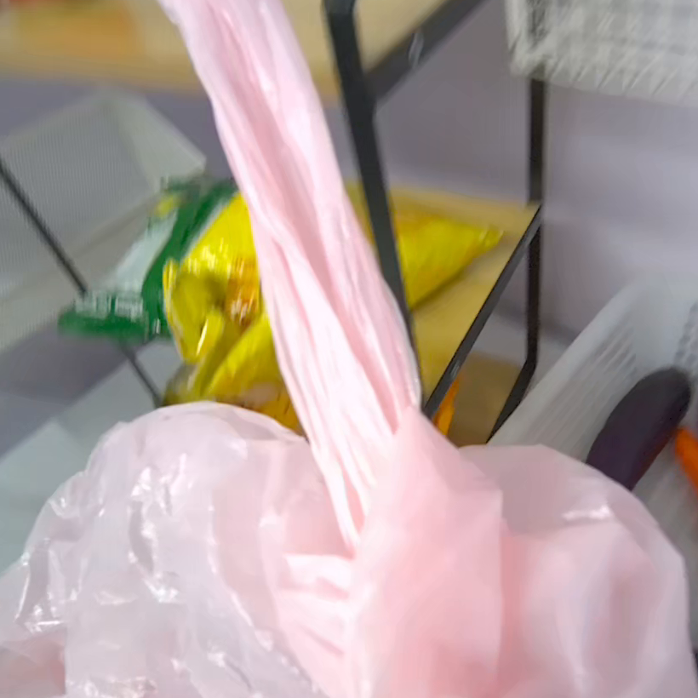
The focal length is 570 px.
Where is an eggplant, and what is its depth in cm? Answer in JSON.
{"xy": [641, 426], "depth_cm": 45.8}
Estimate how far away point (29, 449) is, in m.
0.599
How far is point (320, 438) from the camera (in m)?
0.098
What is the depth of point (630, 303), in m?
0.468
